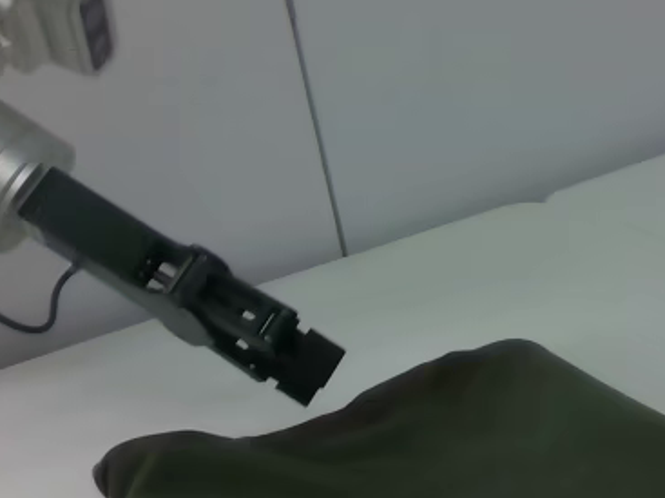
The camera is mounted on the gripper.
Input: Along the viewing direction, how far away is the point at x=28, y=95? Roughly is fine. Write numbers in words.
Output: Seventy-six centimetres.
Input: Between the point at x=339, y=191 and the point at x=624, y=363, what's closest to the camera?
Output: The point at x=624, y=363.
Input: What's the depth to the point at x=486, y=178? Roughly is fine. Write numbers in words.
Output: Eighty-nine centimetres.
